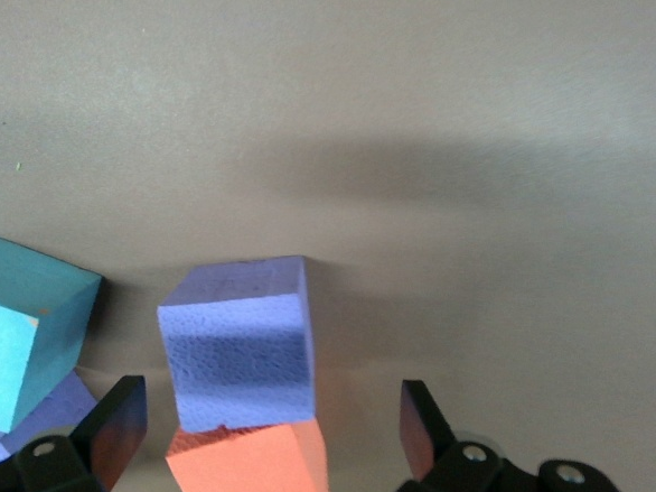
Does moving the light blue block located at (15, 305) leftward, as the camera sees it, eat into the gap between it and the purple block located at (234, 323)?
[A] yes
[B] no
B
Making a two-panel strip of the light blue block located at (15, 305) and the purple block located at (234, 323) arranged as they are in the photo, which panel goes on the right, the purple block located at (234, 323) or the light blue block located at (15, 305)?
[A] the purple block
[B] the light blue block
A
